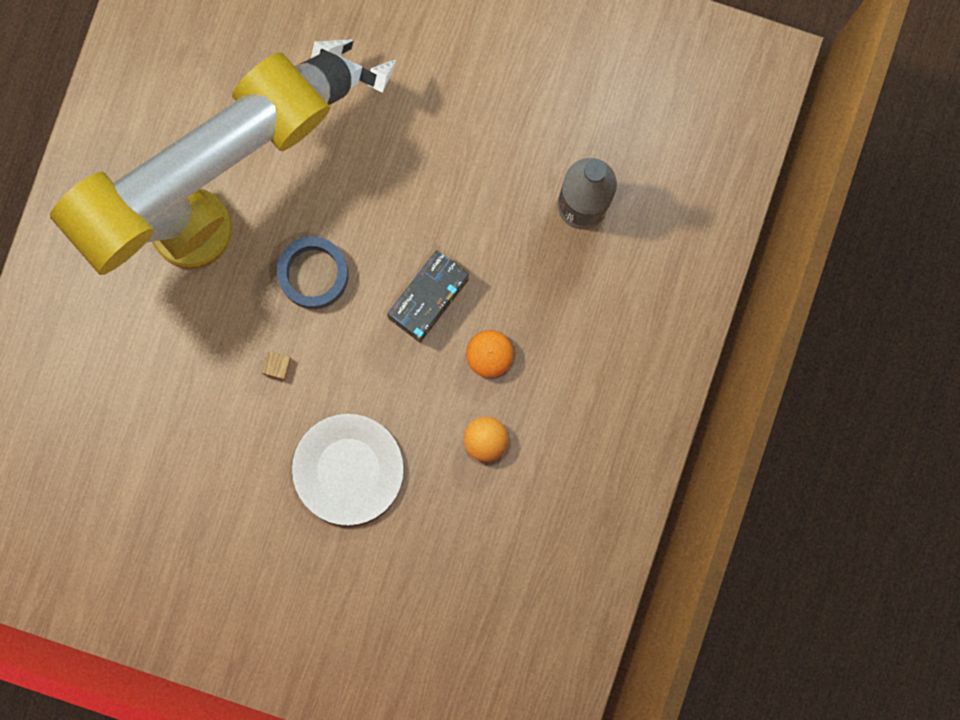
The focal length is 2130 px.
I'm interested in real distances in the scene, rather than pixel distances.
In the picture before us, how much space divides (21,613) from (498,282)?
864 mm

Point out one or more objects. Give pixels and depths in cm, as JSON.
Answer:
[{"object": "ball", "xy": [485, 438], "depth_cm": 311.8}, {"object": "block", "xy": [276, 365], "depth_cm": 315.7}]

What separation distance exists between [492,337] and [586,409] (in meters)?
0.185

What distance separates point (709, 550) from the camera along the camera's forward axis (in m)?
2.683

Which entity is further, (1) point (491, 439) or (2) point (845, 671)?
(2) point (845, 671)

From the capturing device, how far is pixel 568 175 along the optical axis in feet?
9.913

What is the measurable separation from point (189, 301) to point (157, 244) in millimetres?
99

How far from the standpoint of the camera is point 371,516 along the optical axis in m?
3.151

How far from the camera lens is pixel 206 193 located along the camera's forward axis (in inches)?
125.06

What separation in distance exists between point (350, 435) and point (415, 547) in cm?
19.3

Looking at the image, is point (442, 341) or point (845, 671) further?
point (845, 671)

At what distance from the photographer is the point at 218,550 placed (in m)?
3.166

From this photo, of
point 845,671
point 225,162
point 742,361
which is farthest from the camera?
point 845,671

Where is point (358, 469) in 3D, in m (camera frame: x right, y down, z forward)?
(-0.181, 0.163, 3.175)

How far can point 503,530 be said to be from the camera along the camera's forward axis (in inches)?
124.94

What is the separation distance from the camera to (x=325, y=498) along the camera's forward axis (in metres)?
3.166

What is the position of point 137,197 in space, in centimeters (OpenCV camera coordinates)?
(-44.5, -21.1, 276.1)

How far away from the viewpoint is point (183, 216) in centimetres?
296.5
